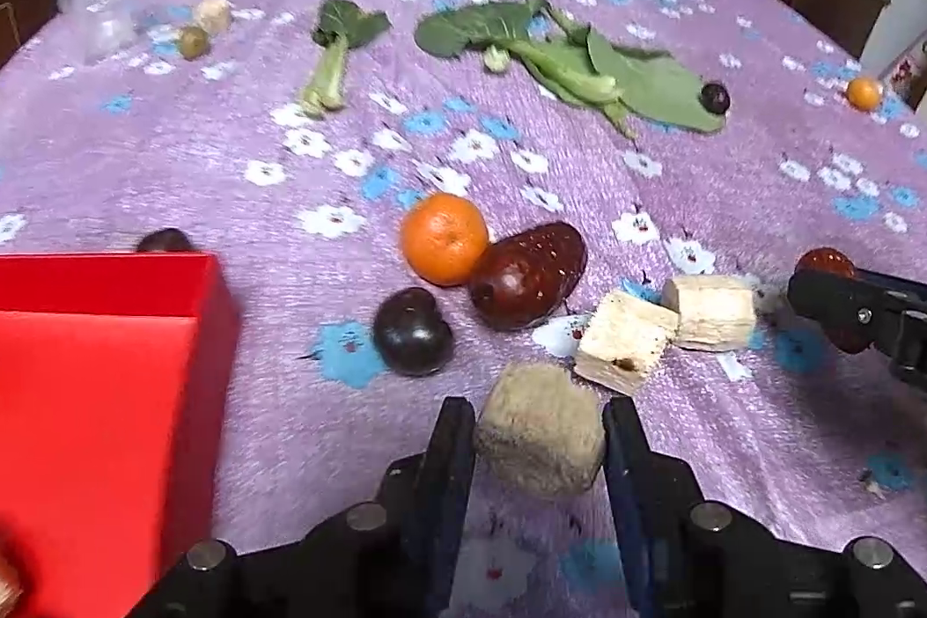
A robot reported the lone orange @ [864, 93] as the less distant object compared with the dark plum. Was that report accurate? No.
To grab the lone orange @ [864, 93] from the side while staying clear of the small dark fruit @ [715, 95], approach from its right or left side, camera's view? Right.
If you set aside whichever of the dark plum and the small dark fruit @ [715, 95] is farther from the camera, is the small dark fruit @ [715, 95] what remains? No.
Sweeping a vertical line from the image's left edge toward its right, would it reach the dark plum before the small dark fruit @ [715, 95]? Yes.
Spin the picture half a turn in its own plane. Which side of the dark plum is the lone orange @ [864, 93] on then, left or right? Left.
